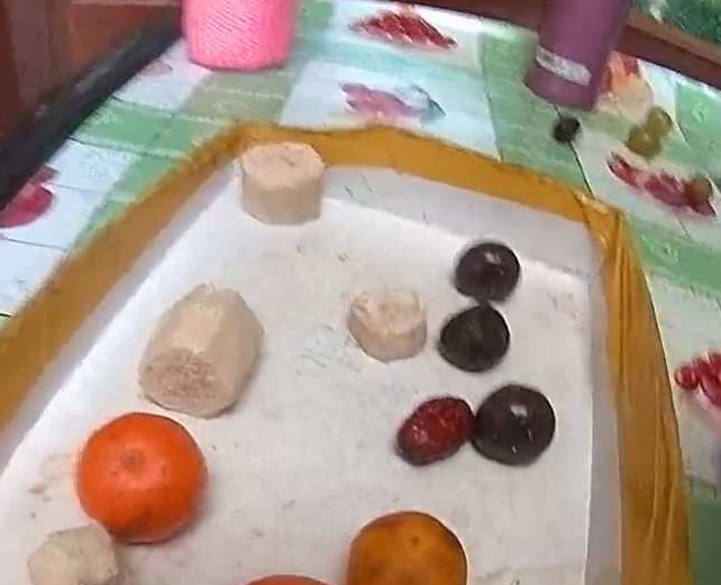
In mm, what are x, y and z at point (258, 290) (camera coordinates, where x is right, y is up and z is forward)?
(-39, 1, 270)

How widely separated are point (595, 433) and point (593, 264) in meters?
0.100

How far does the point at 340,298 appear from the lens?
0.904 ft

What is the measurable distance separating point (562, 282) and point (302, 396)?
0.152 metres

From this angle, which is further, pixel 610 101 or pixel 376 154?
pixel 610 101

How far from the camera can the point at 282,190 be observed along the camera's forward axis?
0.294 m

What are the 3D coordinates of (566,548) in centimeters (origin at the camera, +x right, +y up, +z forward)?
(6.7, -7.6, 20.0)

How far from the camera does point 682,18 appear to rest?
4.036ft

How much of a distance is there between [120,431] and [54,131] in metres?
0.249

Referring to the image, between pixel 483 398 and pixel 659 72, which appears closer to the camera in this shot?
pixel 483 398

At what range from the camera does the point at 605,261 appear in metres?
0.294

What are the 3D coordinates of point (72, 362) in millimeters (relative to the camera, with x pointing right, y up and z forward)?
(-96, -21, 216)

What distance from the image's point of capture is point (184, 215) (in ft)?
0.952

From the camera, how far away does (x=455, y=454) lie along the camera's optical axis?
0.728 ft

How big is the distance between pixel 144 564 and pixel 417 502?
85 millimetres

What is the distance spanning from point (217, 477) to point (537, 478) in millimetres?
106

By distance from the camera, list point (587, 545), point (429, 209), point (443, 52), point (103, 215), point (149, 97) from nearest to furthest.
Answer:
point (587, 545) < point (103, 215) < point (429, 209) < point (149, 97) < point (443, 52)

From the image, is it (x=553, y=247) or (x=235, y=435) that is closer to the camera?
(x=235, y=435)

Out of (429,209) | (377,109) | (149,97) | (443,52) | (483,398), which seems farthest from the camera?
(443,52)

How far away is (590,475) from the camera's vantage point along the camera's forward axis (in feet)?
0.742

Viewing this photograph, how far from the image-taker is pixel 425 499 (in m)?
0.205

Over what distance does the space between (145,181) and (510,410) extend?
213 millimetres

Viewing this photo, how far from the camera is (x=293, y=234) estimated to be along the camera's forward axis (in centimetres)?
30.5
